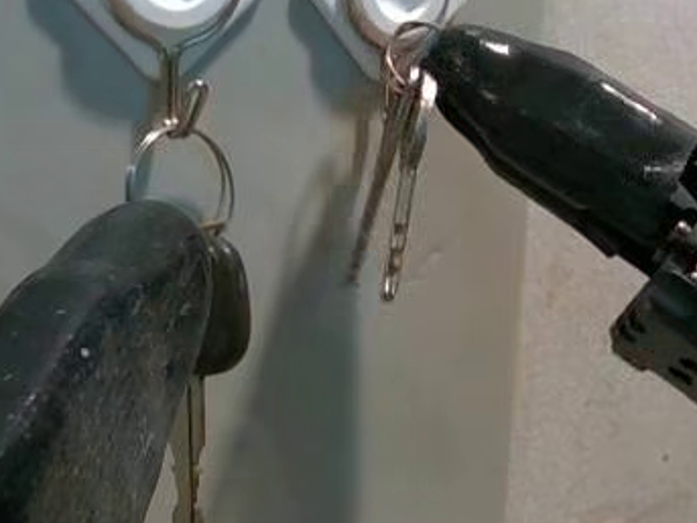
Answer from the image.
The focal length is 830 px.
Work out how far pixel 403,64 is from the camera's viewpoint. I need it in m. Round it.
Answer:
0.22 m
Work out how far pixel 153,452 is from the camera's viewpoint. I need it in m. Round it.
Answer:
0.09 m
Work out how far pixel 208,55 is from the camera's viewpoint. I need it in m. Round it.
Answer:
0.19 m
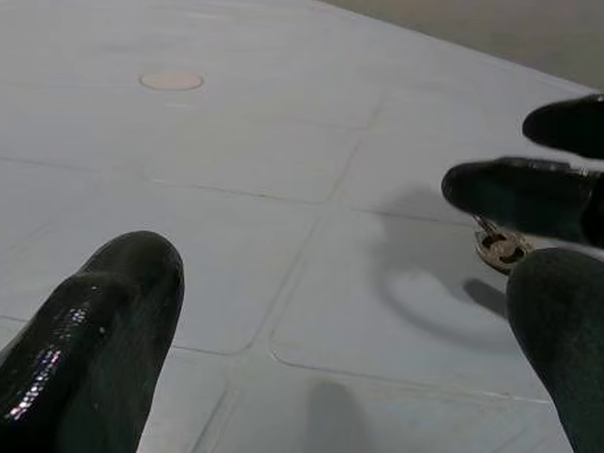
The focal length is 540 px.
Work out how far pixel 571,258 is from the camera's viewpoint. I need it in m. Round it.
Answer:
0.09 m
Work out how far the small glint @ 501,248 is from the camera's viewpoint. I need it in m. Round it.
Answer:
0.24 m
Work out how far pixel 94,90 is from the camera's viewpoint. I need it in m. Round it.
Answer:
0.38 m
